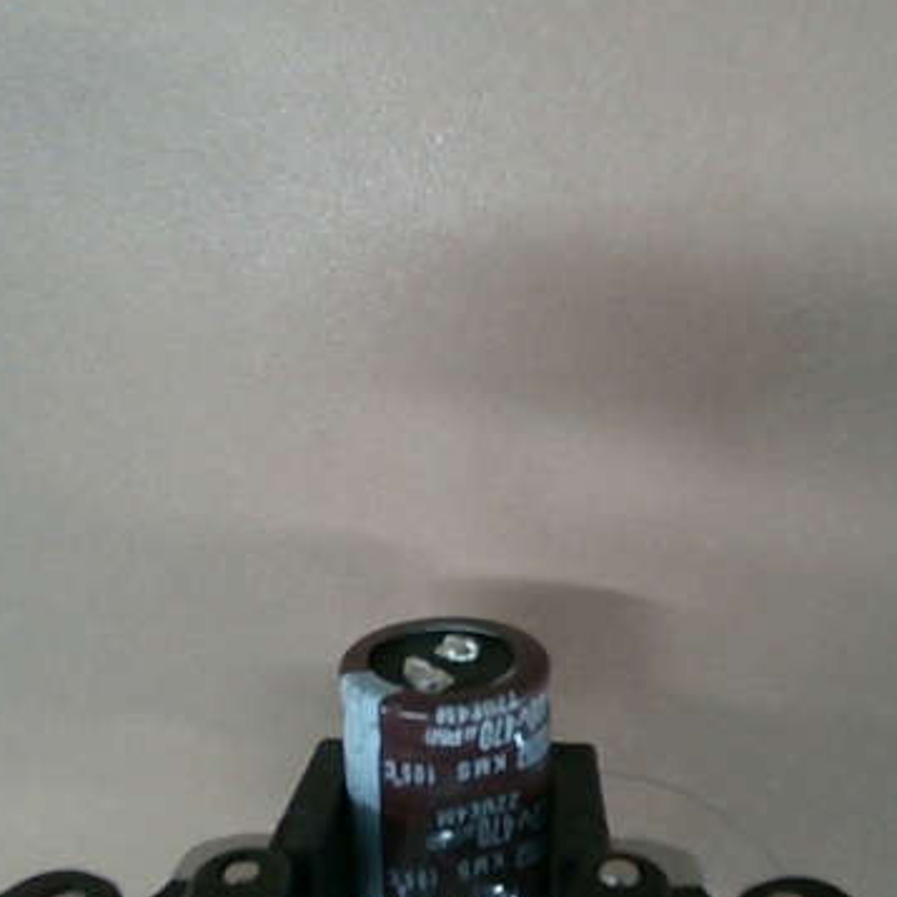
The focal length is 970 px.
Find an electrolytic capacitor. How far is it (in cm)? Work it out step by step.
Location: (452, 843)
Edge pixels: (358, 839), (548, 834)
Span in the image = √((548 - 358)² + (839 - 834)²) = 190 px
Actual span ≈ 2.6 cm
Depth = focal length × actual span / span in the image = 970 × 2.6 / 190 = 13.3 cm
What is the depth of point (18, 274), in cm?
17.7
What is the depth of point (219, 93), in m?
0.167
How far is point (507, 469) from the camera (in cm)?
17.6
